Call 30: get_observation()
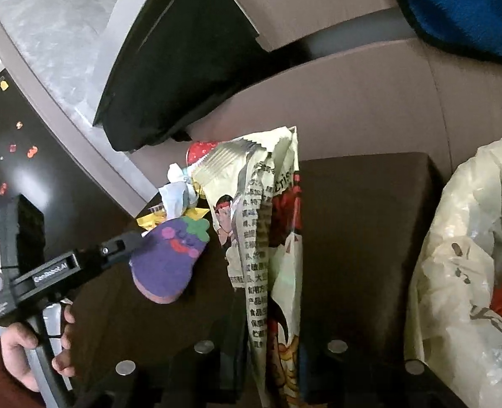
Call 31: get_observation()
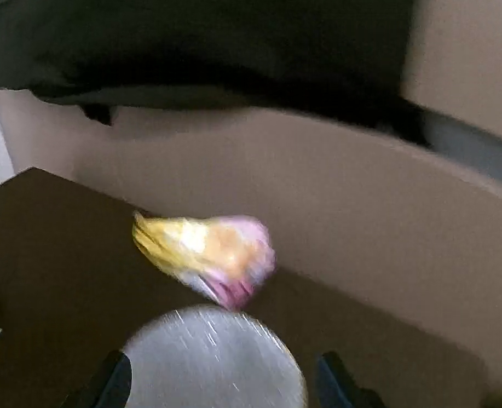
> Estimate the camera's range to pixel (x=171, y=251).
Roughly 243 mm.
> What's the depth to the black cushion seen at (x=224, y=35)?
Roughly 197 mm.
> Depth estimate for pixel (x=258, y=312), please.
Roughly 223 mm.
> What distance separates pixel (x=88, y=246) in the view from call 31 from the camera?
Roughly 274 mm.
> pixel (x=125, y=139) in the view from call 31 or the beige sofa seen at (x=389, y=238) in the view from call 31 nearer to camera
The beige sofa seen at (x=389, y=238) in the view from call 31.
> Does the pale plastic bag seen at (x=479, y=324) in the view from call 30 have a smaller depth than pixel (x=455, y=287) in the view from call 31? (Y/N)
Y.
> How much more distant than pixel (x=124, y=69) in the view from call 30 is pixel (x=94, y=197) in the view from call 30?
Roughly 1573 mm.
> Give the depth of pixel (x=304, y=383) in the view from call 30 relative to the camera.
Roughly 63 mm.
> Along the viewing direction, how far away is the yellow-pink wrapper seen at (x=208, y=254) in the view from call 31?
Roughly 243 mm.
